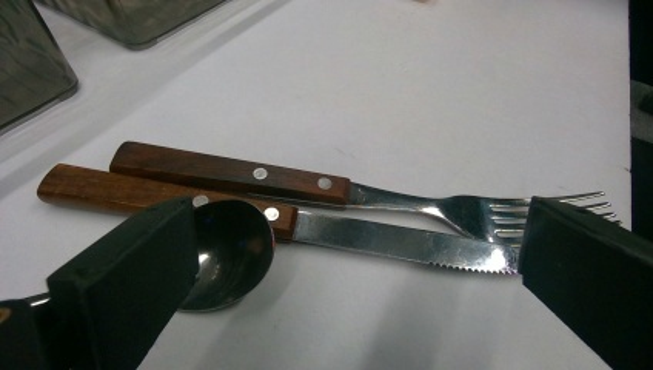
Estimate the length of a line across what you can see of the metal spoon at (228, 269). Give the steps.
True span ≈ 3.6 cm
Edge pixels: (222, 308), (239, 200)
Span in pixels = sqrt((239 - 222)^2 + (308 - 200)^2) = 109 px
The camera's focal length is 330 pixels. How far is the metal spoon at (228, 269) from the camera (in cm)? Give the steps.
Depth = focal length * true span / span in pixels = 330 * 3.6 / 109 = 10.9 cm
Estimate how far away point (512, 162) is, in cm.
16.9
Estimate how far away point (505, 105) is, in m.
0.195
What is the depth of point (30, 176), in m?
0.137
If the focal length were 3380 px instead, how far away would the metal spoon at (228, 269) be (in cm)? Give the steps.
Depth = focal length * true span / span in pixels = 3380 * 3.6 / 109 = 111.6 cm
